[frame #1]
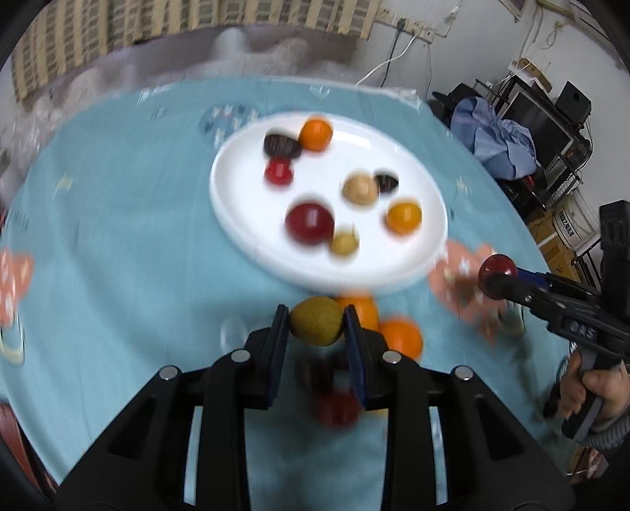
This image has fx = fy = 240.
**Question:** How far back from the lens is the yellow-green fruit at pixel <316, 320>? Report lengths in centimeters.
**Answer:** 11.2 centimeters

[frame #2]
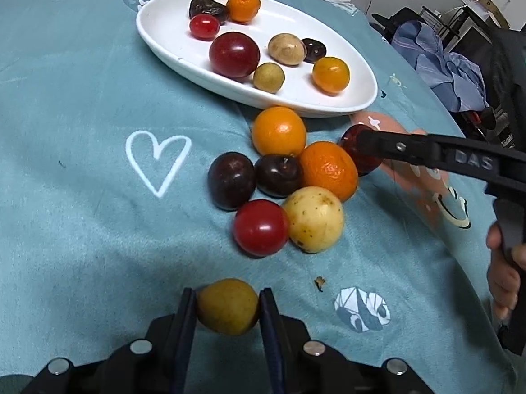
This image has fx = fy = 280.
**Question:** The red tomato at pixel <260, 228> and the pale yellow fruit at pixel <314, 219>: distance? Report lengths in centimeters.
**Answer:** 3.1 centimeters

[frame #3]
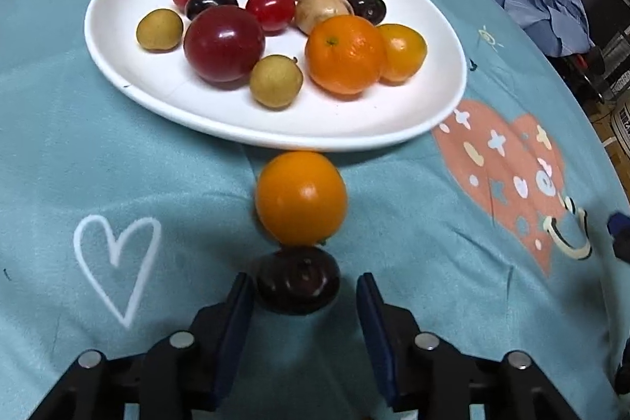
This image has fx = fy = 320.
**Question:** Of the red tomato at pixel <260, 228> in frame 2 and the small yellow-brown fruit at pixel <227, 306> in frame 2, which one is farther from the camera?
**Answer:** the red tomato

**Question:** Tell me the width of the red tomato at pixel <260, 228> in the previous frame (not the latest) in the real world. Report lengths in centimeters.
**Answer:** 3.0 centimeters

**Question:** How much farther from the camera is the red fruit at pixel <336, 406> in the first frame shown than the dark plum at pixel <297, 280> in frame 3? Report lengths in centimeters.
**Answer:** 2.6 centimeters

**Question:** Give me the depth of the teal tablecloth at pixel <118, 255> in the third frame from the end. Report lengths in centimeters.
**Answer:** 17.1 centimeters

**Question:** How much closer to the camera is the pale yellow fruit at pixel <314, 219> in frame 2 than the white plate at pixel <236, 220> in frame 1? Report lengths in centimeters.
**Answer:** 5.0 centimeters

